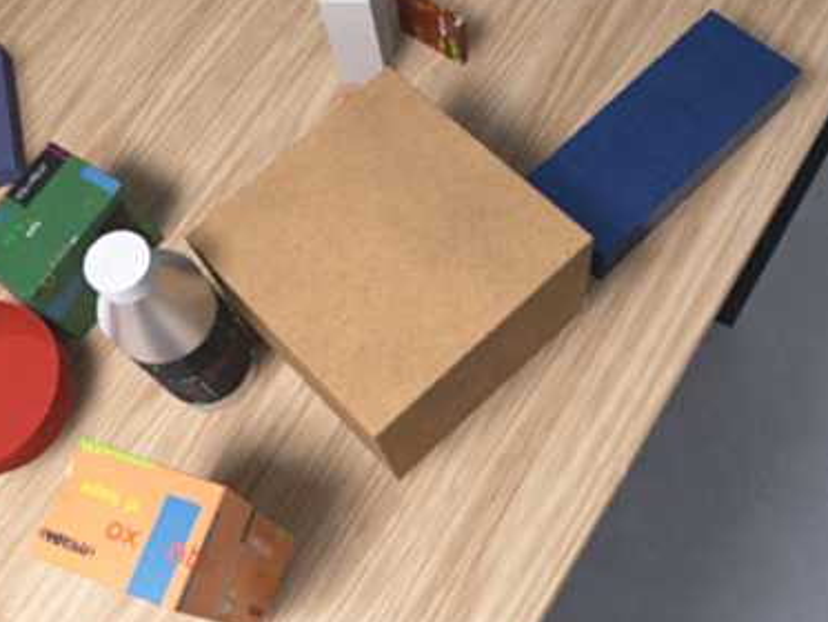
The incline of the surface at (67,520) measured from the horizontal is 0°.
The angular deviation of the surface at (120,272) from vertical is 90°.
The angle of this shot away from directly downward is 25°.
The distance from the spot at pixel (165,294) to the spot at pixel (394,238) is 11.3 centimeters.
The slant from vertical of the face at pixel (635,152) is 90°.
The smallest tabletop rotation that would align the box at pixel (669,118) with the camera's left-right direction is 43°.
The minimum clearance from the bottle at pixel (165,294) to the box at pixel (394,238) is 0.5 centimeters.
